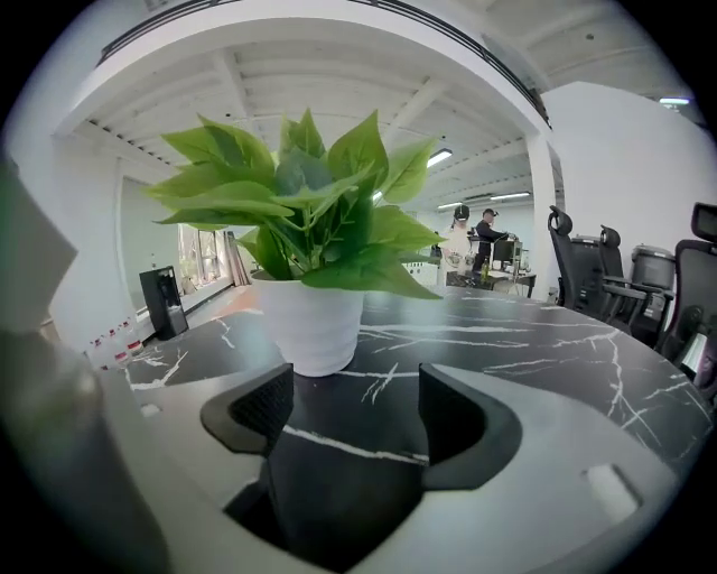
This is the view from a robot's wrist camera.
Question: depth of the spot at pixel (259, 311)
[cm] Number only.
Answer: 31.1

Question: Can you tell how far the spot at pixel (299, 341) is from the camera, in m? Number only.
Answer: 0.137

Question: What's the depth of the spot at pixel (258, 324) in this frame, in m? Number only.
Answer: 0.251

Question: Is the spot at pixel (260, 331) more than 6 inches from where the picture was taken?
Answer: yes

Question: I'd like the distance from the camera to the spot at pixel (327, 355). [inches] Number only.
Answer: 5.8

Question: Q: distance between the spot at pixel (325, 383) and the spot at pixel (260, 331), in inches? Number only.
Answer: 5.8

